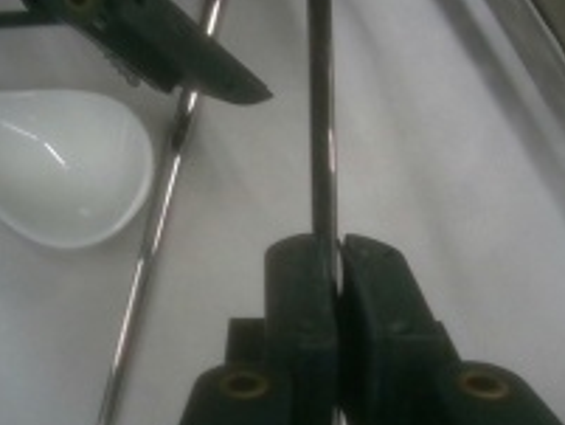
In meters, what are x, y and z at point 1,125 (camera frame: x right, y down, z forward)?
(-0.077, -0.024, 0.166)

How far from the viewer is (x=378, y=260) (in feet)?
0.29

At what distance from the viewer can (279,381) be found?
0.07 metres

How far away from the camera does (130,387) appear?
0.554 feet

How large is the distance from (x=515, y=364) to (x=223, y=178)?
9.9 centimetres

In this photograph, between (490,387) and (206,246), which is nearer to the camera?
(490,387)

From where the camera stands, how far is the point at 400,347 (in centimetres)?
7.0

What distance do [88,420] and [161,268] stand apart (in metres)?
0.05

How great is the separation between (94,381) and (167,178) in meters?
0.06

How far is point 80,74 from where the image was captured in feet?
0.59

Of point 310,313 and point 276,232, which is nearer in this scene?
point 310,313

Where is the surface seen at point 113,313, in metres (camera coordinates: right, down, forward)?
(-0.048, 0.029, 0.171)

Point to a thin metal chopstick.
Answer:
(321, 74)

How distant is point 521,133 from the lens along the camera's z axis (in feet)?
0.59

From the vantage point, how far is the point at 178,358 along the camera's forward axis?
17.0 centimetres

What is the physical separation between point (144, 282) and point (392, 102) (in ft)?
0.29

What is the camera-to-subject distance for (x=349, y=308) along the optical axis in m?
0.09
